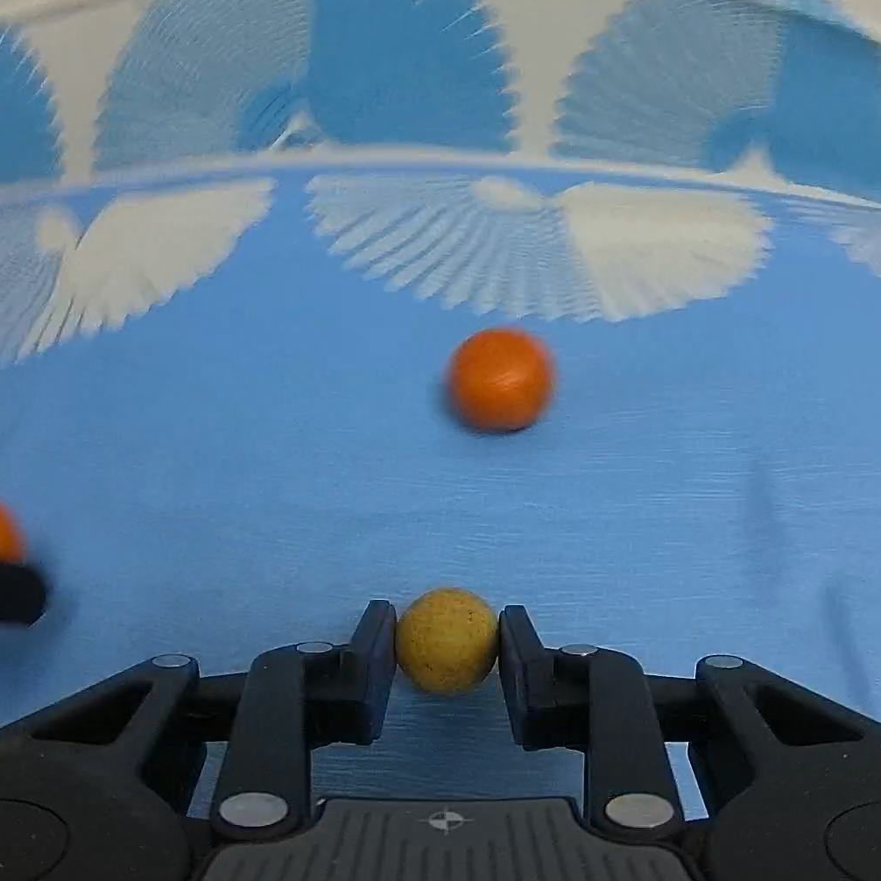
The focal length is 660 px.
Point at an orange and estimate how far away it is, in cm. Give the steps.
Location: (499, 370)
Edge pixels: (448, 379), (553, 379)
Apparent span = 553 - 448 = 105 px
Real span ~ 3.7 cm
Depth = focal length * real span / apparent span = 660 * 3.7 / 105 = 23.3 cm
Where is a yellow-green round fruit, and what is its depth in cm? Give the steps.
Location: (446, 636)
Edge pixels: (446, 588), (446, 694)
Apparent span = 694 - 588 = 106 px
Real span ~ 2.2 cm
Depth = focal length * real span / apparent span = 660 * 2.2 / 106 = 13.7 cm
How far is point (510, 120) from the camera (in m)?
0.373
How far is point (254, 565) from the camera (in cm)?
20.3
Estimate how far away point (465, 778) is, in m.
0.154
